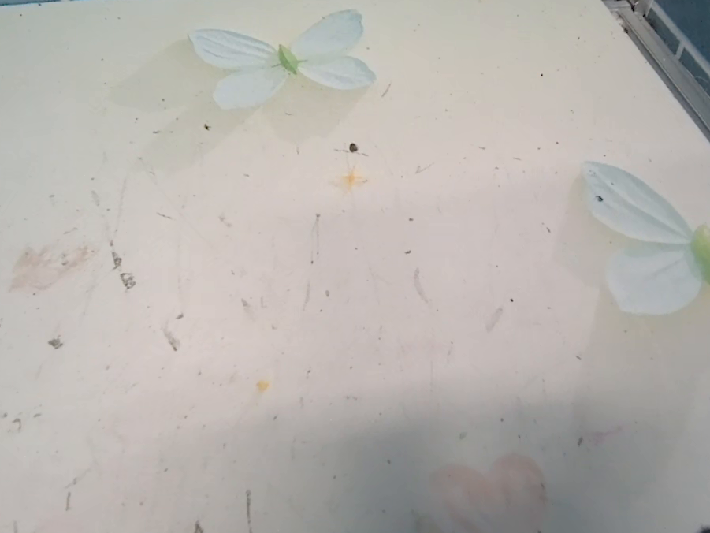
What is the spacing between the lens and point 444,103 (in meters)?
0.288

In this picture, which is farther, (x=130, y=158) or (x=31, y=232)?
(x=130, y=158)

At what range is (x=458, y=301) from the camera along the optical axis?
0.689 ft

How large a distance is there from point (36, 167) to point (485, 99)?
0.229 metres

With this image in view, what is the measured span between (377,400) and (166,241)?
0.115 m

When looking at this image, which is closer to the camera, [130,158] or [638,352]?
[638,352]

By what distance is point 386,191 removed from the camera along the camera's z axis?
0.249m

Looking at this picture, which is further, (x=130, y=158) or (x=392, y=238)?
(x=130, y=158)

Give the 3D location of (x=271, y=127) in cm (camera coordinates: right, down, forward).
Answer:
(-4.1, -6.8, 28.4)

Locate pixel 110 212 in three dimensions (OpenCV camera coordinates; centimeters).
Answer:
(-10.7, -2.3, 25.4)

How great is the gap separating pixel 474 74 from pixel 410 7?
0.262ft

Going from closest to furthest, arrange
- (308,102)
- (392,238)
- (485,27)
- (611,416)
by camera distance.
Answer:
(611,416), (392,238), (308,102), (485,27)

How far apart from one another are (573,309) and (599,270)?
2.4 centimetres

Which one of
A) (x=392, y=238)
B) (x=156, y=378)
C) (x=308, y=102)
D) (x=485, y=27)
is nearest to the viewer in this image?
(x=156, y=378)

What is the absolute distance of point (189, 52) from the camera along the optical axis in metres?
0.331

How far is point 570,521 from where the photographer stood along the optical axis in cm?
15.9

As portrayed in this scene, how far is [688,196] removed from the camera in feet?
0.772

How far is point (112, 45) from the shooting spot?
33.9cm

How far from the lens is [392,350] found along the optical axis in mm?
200

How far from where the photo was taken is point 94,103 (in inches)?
12.00

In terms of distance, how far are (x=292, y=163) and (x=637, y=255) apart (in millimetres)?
164

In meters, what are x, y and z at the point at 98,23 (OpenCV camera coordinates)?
(-0.159, -0.144, 0.356)

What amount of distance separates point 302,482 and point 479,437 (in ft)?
0.194
